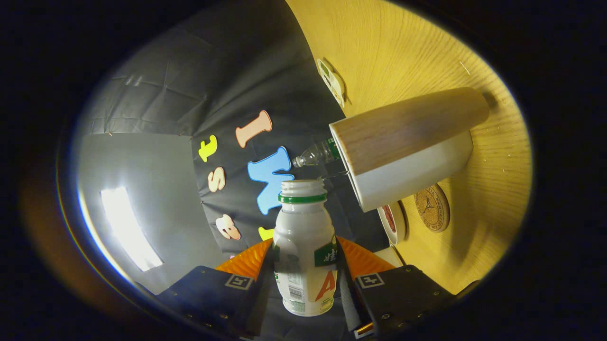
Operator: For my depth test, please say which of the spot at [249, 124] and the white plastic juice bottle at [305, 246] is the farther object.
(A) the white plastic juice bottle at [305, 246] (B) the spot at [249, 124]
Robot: (B)
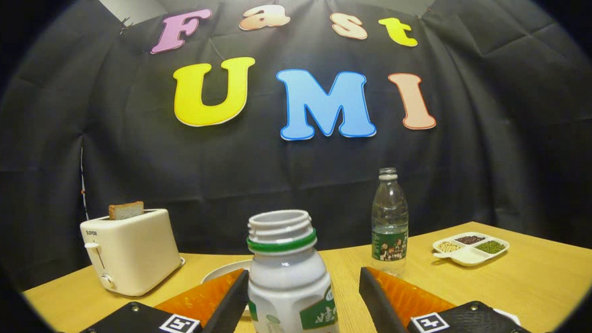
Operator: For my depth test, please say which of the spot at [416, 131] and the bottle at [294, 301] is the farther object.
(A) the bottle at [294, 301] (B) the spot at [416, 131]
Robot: (B)
